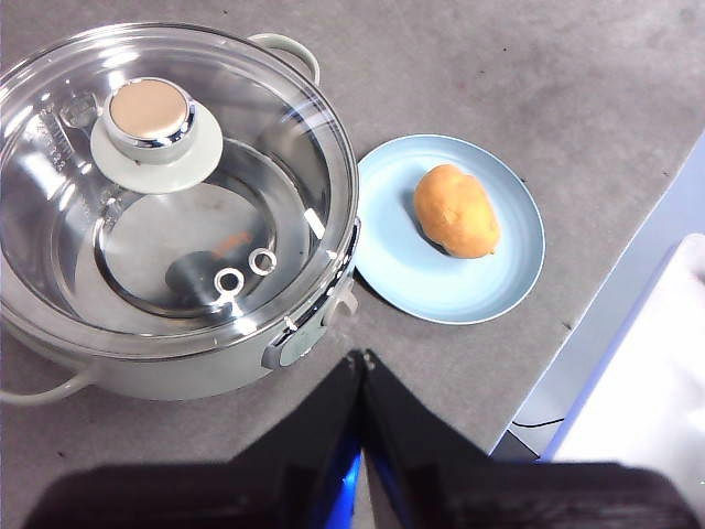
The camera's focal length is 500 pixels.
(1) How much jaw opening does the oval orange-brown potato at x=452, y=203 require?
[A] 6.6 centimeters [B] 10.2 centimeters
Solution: A
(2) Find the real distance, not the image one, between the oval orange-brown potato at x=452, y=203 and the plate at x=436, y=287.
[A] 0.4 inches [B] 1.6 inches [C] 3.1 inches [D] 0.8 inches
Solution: C
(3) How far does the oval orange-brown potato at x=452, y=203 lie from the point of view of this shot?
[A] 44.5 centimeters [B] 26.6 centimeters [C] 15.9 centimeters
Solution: A
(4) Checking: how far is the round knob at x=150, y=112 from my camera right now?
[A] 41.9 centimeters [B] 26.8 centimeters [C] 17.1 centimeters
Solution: B
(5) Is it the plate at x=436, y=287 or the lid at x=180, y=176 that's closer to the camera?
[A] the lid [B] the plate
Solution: A
